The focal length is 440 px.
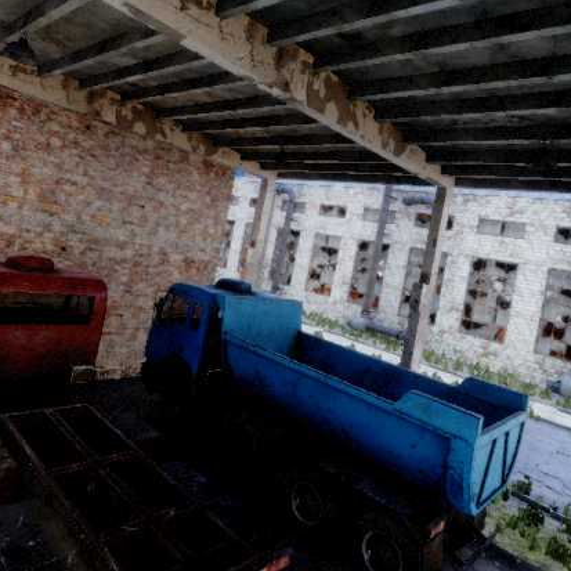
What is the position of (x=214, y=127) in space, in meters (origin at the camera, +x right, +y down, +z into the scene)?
(-2.03, -4.57, 12.31)

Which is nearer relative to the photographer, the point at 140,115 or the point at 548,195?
the point at 140,115

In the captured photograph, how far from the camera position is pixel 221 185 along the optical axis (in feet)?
52.3

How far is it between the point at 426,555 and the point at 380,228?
89.1ft

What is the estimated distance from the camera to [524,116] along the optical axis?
7.76m

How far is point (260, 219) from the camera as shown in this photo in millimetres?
16695

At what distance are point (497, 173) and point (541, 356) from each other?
1988cm

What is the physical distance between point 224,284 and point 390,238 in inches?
933

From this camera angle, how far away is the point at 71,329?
30.1 feet

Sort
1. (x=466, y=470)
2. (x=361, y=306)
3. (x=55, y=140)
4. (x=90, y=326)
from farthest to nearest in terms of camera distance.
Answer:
(x=361, y=306), (x=55, y=140), (x=90, y=326), (x=466, y=470)

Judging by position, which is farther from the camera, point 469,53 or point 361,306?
point 361,306

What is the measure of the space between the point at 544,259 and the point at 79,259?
25.4m

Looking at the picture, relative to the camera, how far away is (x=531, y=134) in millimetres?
8002

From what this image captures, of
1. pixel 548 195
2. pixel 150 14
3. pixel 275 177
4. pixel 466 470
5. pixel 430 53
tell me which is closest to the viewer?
pixel 150 14

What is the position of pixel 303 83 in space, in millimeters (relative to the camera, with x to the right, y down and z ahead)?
(305, -3435, 7164)

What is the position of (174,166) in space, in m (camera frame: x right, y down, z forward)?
(-3.68, -4.01, 14.39)

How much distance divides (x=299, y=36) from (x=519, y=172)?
6832 millimetres

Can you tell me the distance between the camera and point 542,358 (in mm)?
26374

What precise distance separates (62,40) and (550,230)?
2710cm

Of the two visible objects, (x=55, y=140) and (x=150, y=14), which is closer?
(x=150, y=14)

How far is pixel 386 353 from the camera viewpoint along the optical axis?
90.0ft

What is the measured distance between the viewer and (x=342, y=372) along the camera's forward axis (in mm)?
11124

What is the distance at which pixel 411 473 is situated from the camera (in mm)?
7758
